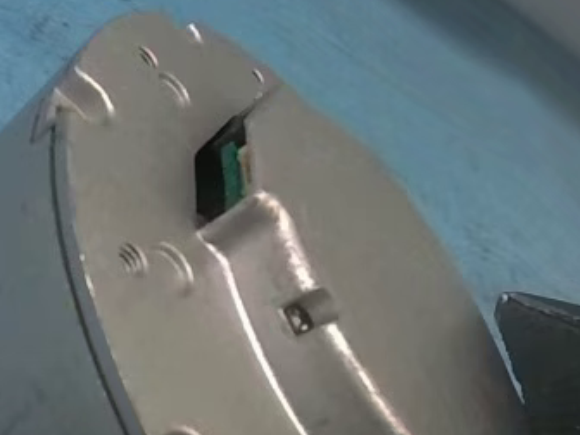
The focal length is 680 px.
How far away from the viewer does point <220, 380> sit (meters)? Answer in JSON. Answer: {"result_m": 0.063}
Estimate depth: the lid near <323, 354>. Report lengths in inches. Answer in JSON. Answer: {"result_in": 2.8}
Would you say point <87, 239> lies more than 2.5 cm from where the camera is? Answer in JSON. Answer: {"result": true}
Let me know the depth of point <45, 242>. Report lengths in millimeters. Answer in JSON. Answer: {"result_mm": 60}
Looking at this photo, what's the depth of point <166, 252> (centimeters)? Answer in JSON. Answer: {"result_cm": 6.8}
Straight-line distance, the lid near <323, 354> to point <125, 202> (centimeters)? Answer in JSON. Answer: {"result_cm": 2.6}
